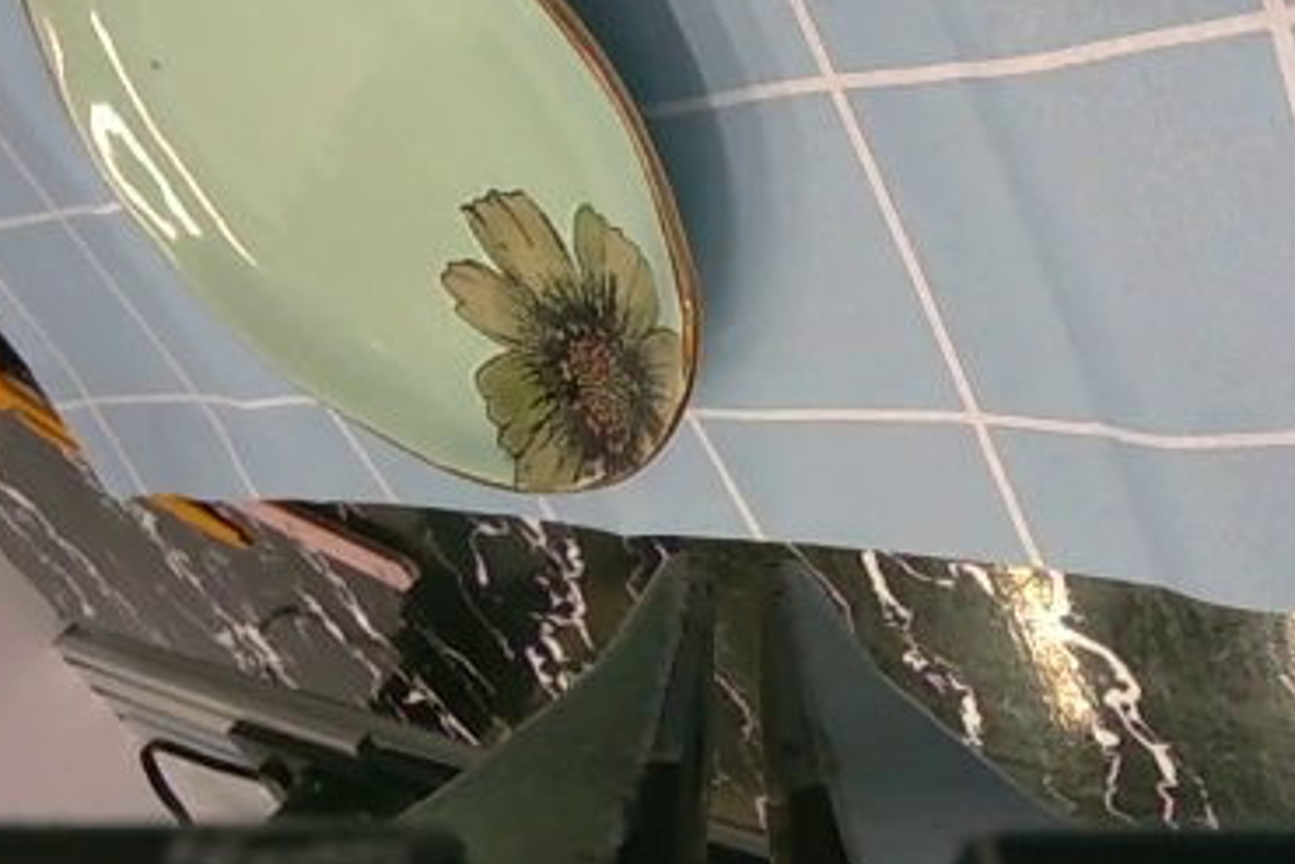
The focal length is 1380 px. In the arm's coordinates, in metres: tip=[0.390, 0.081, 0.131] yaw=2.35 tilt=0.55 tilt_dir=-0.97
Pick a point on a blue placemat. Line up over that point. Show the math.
Blue placemat: at (1219, 12)
Where the gripper would land: (1114, 70)
Error right in the picture ≈ 0.014 m
Error up in the picture ≈ 0.014 m
Picture right, in the arm's axes = (cos(yaw), sin(yaw)) = (cos(2.35), sin(2.35)) = (-0.703, 0.711)
Picture up, in the arm's axes = (-sin(yaw), cos(yaw)) = (-0.711, -0.703)
Move = error right × picture right + error up × picture up = 0.014 × (-0.703, 0.711) + 0.014 × (-0.711, -0.703) = (-0.020, 0.000) m
New position = tip + move = (0.390, 0.081) + (-0.020, 0.000) = (0.370, 0.081) m
Distance to move = √((-0.020)² + 0.000²) = 0.02000 m
Lined up before moving (within 0.02 m)? 0.02000 ≥ 0.02, so no
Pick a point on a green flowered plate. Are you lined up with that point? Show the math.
Green flowered plate: at (327, 85)
Where the gripper would land: (1114, 70)
Error right in the picture ≈ -0.181 m
Error up in the picture ≈ -0.056 m
Picture right, in the arm's axes = (cos(yaw), sin(yaw)) = (cos(2.35), sin(2.35)) = (-0.703, 0.711)
Picture up, in the arm's axes = (-sin(yaw), cos(yaw)) = (-0.711, -0.703)
Move = error right × picture right + error up × picture up = -0.181 × (-0.703, 0.711) + (-0.056) × (-0.711, -0.703) = (0.167, -0.089) m
New position = tip + move = (0.390, 0.081) + (0.167, -0.089) = (0.557, -0.008) m
Distance to move = √(0.167² + (-0.089)²) = 0.189 m
Lined up (within 0.02 m)? 0.189 ≥ 0.02, so no
